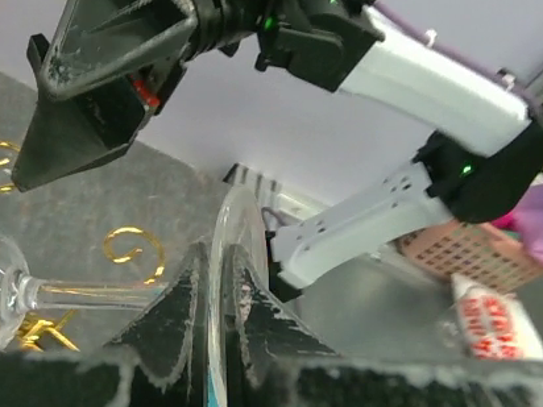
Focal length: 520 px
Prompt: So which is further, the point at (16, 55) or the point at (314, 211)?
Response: The point at (314, 211)

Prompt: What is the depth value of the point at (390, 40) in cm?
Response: 38.7 centimeters

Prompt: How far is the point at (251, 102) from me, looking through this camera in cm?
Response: 84.7 centimeters

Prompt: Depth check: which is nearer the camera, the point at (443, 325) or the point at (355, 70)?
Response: The point at (355, 70)

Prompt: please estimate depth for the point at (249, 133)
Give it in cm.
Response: 89.2 centimeters

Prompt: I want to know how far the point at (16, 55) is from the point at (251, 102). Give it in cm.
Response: 39.0 centimeters

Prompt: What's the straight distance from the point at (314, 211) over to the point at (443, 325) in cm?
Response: 29.9 centimeters

